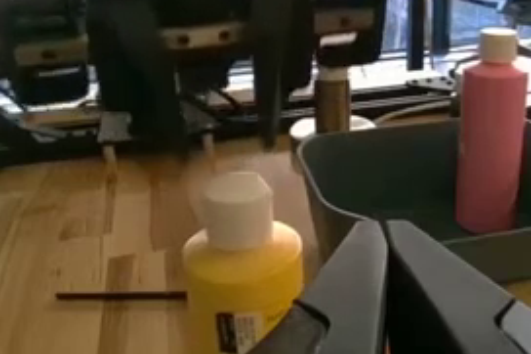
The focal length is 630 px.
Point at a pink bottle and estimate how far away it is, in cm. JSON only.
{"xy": [496, 79], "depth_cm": 46.8}
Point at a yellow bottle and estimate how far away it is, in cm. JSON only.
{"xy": [239, 255], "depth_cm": 24.5}
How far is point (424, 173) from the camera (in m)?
0.55
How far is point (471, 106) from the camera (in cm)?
48.8
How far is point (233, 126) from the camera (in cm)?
73.1
